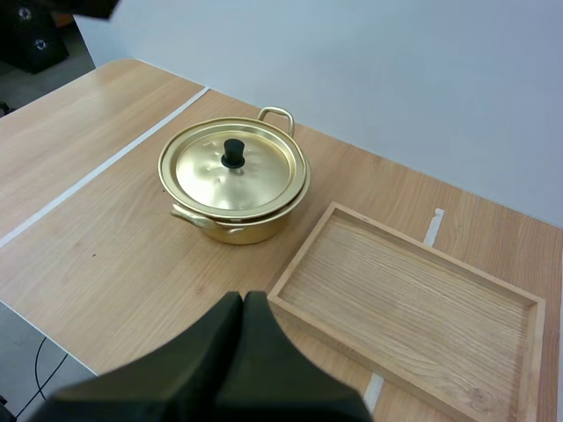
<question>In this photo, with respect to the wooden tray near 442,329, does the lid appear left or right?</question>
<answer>Left</answer>
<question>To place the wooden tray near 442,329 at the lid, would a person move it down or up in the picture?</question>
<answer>Up</answer>
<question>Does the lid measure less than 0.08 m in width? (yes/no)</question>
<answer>No</answer>
